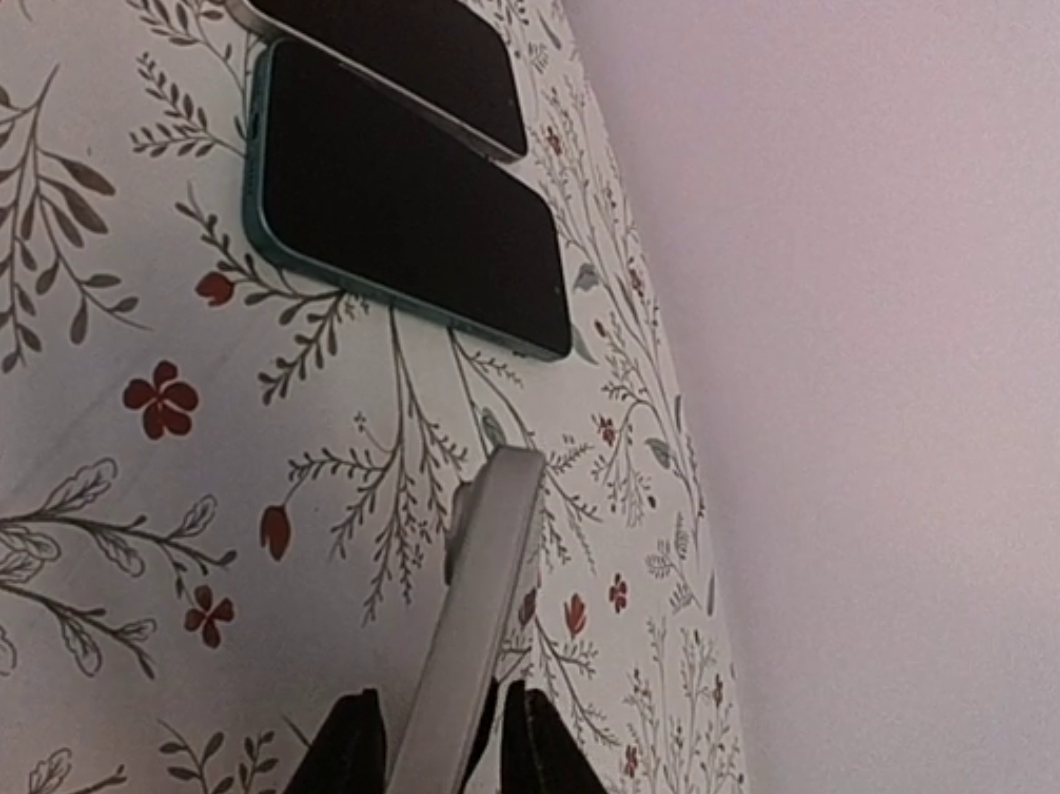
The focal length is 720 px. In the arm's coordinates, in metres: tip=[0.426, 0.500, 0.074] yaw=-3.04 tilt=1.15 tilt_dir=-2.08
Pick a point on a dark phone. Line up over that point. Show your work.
Dark phone: pixel (365, 199)
Where the gripper would land: (198, 694)
Error right in the image ≈ 0.033 m
Error up in the image ≈ 0.129 m
Image right, in the arm's axes = (cos(yaw), sin(yaw)) = (cos(-3.04), sin(-3.04)) = (-0.995, -0.101)
Image up, in the arm's axes = (-sin(yaw), cos(yaw)) = (0.101, -0.995)
Move = error right × image right + error up × image up = 0.033 × (-0.995, -0.101) + 0.129 × (0.101, -0.995) = (-0.020, -0.132) m
Goal = tip + move = (0.426, 0.500) + (-0.020, -0.132) = (0.406, 0.368) m
Distance to move = √((-0.020)² + (-0.132)²) = 0.134 m
Lined up to begin with (within 0.02 m)? 0.134 ≥ 0.02, so no
